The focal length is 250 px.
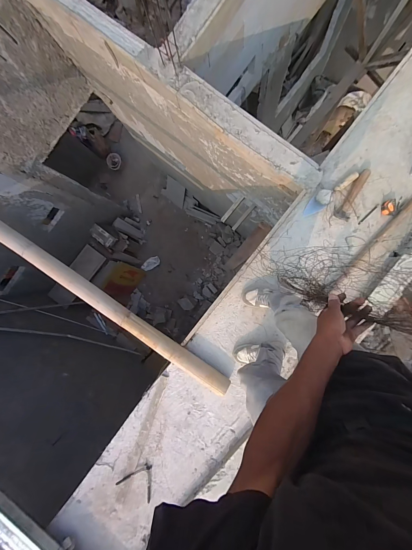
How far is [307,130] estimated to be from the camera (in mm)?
2381

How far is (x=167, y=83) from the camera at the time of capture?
1327 millimetres

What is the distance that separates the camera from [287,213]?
1290 mm

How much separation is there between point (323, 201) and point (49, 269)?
5.011ft

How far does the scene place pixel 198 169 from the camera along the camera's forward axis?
105.27 inches

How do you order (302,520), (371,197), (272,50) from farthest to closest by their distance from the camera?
(272,50) → (371,197) → (302,520)

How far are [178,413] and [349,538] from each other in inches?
55.72

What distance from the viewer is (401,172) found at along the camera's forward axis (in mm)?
1225

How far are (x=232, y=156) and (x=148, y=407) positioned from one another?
1.619 m

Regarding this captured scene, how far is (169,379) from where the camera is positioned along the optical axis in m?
1.428

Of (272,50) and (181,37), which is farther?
(272,50)

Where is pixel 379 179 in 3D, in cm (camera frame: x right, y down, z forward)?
(84.7, -46.7, 122.0)

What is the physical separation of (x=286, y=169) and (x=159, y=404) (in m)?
1.441

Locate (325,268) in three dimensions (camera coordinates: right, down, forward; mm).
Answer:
(323, -17, 676)

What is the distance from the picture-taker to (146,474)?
1.476m

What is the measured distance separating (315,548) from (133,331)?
1.268 metres

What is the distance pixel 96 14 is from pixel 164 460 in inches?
100.28

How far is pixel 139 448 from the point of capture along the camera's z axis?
1.472 metres

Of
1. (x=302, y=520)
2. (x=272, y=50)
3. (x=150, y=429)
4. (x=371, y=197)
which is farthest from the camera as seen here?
(x=272, y=50)

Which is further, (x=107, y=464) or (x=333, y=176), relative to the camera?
(x=107, y=464)

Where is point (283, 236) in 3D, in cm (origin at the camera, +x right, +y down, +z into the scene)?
(40.3, -19.9, 129.5)

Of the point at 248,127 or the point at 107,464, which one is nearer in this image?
the point at 248,127

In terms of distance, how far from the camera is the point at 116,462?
58.16 inches
